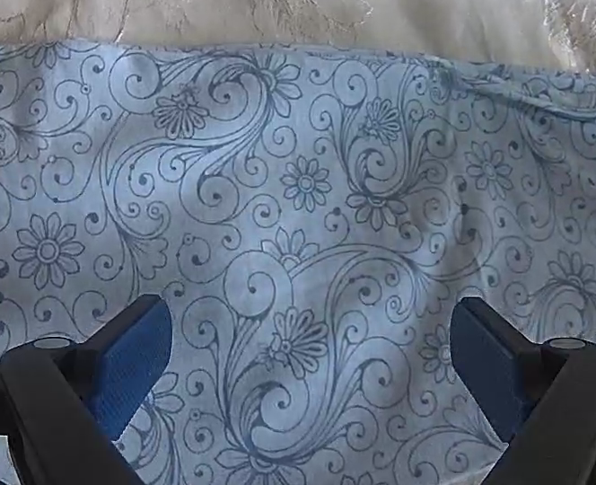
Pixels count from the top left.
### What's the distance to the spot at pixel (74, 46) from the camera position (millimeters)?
Maybe 208 mm.

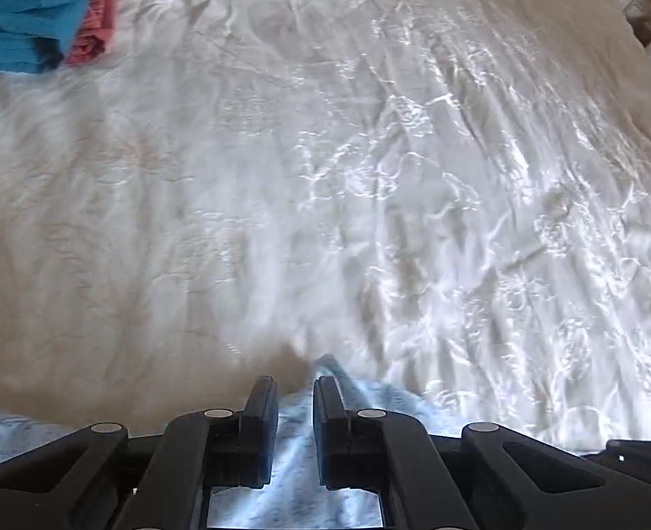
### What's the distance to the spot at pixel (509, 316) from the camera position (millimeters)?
Maybe 412 mm.

